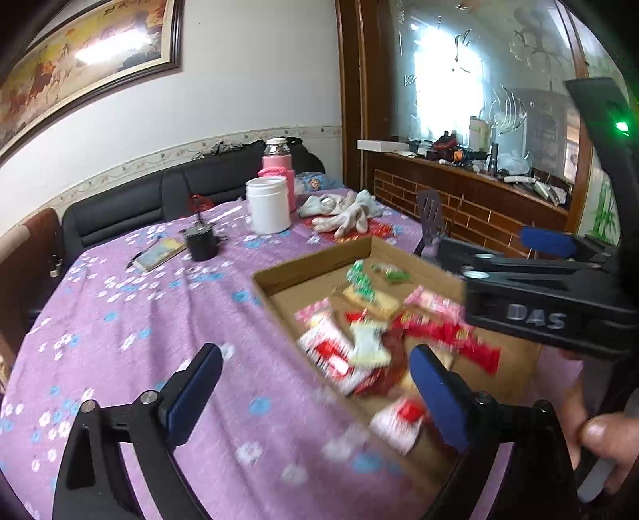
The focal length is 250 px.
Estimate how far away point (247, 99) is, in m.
1.328
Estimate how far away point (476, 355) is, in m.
0.204
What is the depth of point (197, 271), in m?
0.384
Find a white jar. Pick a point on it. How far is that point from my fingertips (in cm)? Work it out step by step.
Where the fingertips would meet: at (315, 339), depth ~ 13.1 cm
White jar: at (267, 194), depth ~ 44.8 cm
Ahead = object depth - fingertip depth = 44.8 - 13.1 = 31.7 cm
Right of the fingertips ~ -9.3 cm
Down from the fingertips ~ -19.1 cm
Total distance = sqrt(ahead**2 + right**2 + down**2) = sqrt(31.7**2 + (-9.3)**2 + (-19.1)**2) = 38.2 cm
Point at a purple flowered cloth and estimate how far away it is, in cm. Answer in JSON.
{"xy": [274, 448], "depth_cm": 16.0}
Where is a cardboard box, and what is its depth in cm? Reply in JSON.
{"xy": [300, 282], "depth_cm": 34.6}
